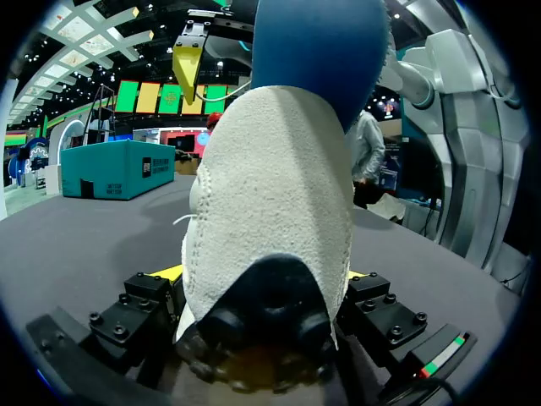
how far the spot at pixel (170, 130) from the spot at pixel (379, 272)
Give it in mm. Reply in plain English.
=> The actual distance between the spot at pixel (170, 130) and the spot at pixel (379, 272) is close to 6403 mm.
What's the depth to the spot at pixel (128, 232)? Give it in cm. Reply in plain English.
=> The estimated depth of the spot at pixel (128, 232) from the camera is 19.2 cm.
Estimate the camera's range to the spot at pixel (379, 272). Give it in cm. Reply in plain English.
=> From the lens, the spot at pixel (379, 272) is about 15.2 cm away.
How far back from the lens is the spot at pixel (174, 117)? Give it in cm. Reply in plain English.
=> In camera coordinates, the spot at pixel (174, 117) has a depth of 509.5 cm.
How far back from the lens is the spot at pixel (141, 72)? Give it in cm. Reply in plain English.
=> The spot at pixel (141, 72) appears at a camera distance of 400.8 cm.
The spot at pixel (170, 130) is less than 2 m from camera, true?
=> no
